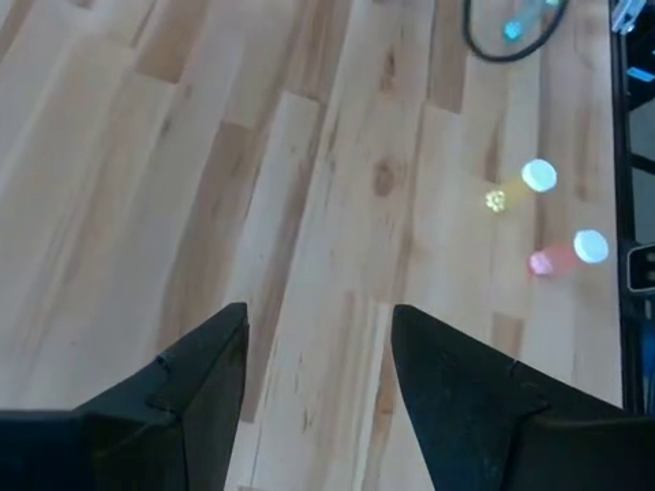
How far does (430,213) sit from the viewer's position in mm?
410

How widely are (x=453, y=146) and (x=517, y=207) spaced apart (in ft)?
0.28

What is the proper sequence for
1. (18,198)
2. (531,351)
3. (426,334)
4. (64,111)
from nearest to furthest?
1. (426,334)
2. (18,198)
3. (64,111)
4. (531,351)

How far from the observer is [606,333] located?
1.404ft

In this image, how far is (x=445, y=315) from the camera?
1.262 feet

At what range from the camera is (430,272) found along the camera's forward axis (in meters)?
0.39

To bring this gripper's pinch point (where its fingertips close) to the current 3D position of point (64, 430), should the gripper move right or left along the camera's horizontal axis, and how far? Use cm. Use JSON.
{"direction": "left", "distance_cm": 2.1}

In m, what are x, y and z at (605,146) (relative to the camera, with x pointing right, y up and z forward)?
(0.298, 0.107, 0.502)

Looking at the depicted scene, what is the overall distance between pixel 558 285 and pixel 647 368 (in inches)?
4.10

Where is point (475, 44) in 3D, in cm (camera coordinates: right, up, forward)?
(15.8, 21.7, 49.2)

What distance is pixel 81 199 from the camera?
319 mm

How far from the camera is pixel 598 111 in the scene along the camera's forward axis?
1.694ft

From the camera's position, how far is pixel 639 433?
4.7 centimetres

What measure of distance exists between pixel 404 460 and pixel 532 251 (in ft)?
0.74

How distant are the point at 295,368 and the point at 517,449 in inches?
11.09

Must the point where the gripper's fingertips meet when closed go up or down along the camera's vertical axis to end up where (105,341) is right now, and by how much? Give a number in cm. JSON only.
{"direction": "down", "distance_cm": 4.8}

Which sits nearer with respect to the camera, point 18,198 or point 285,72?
point 18,198

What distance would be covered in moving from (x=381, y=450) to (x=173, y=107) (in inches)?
12.68

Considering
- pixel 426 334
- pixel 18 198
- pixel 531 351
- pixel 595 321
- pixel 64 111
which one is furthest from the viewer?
pixel 595 321

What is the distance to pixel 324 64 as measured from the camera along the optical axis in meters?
0.42

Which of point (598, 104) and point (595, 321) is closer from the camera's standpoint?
point (595, 321)

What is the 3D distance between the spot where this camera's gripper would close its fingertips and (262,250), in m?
0.25

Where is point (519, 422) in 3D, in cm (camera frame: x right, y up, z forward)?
(2.7, -2.5, 6.3)

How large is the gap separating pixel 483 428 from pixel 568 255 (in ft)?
1.18

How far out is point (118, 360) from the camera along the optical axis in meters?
0.30

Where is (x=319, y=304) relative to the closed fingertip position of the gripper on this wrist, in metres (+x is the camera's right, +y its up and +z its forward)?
(-0.007, -0.027, 0.244)

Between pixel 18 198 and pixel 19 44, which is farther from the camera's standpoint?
pixel 19 44
